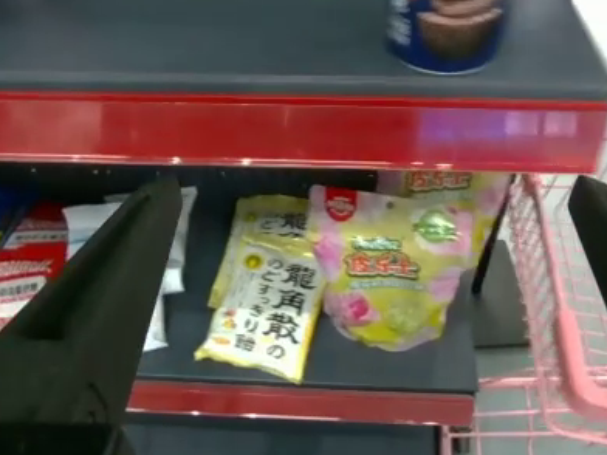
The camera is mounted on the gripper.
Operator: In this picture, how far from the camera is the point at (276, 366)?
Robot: Around 0.593 metres.
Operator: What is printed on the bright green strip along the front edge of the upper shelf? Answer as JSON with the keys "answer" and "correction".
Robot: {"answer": null, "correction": "The strip along the front of the upper shelf is red, not green, and no printing is visible on it."}
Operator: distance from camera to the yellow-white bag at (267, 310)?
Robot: Depth: 0.628 metres.
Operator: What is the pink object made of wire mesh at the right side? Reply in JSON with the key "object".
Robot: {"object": "wire basket or cart"}
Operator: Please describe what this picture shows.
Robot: A gripper reaches toward a dark store shelf with red edging that holds several colorful packaged bags, with part of a can on the shelf above.
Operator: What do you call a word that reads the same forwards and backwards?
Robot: It is called a palindrome.
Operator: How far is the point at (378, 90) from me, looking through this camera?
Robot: About 0.264 metres from the camera.
